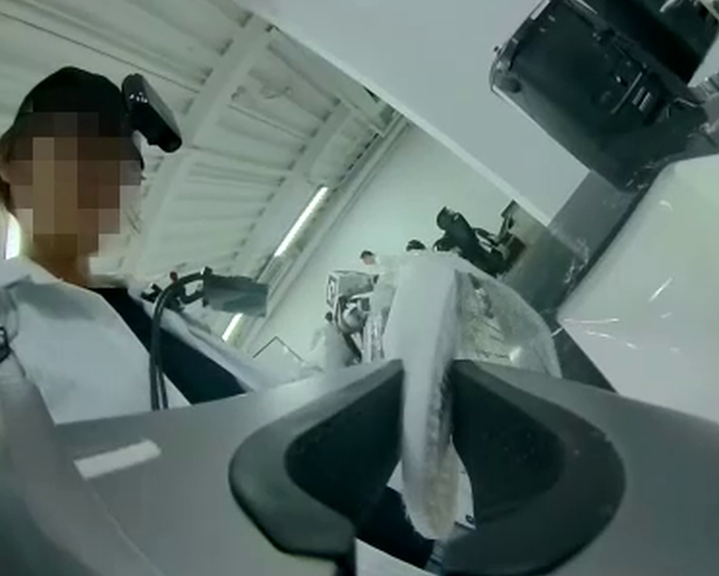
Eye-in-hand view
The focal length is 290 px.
[request] I'm trying to figure out if pixel [486, 95] or pixel [316, 145] is closer to the camera. Which?
[reply] pixel [486, 95]
[request] I'm trying to figure out if pixel [644, 192] or pixel [229, 49] is closer to the camera. Which?
[reply] pixel [644, 192]
[request] I'm trying to figure out if pixel [345, 142] or pixel [588, 68] is closer to the camera. Which?
[reply] pixel [588, 68]
[request] Any idea how far pixel [588, 68] is from pixel [345, 142]? (Unit: m) Just the number.
[reply] 3.13
[request] Less than 6 metres between the lens and pixel [401, 194]? (yes/no)
[reply] Yes.
[request] Determine the distance from pixel [401, 194] to pixel [486, 95]. (Unit: m) Just the number.
[reply] 3.52
